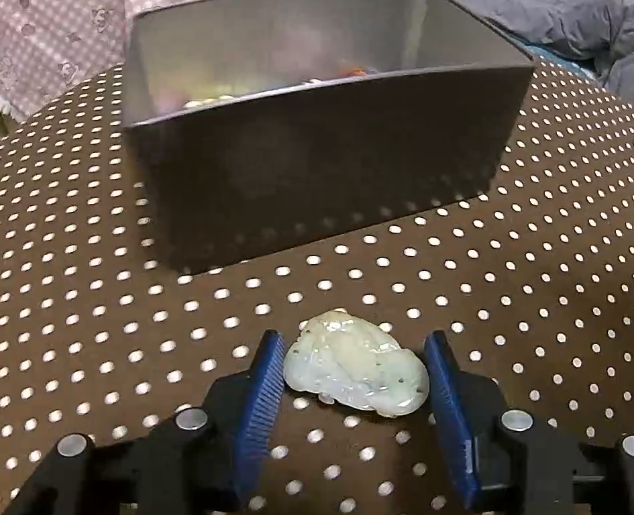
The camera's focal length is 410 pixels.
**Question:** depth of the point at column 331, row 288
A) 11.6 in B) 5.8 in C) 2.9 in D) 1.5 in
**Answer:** B) 5.8 in

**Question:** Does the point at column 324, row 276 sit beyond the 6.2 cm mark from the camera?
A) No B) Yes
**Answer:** B) Yes

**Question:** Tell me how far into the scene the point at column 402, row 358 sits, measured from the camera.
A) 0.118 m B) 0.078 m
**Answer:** A) 0.118 m

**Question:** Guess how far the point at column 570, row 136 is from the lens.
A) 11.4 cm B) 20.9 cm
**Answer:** B) 20.9 cm

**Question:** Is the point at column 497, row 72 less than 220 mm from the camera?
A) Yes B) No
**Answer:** A) Yes

